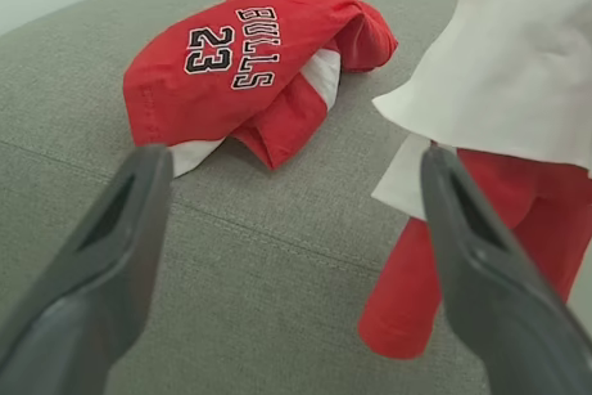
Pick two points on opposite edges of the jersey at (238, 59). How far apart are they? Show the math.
Actual size ≈ 10.9 cm
Opposite edges: (194, 15), (313, 134)
Size in pixels = √((313 − 194)² + (134 − 15)²) = 168 px
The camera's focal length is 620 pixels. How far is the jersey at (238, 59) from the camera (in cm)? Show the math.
Distance from the camera = focal length × actual size / size in pixels = 620 × 10.9 / 168 = 40.2 cm
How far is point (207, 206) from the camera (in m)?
0.41
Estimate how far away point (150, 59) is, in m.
0.39
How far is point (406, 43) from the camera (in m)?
0.61
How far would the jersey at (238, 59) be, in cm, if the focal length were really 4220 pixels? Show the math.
Distance from the camera = focal length × actual size / size in pixels = 4220 × 10.9 / 168 = 273.8 cm
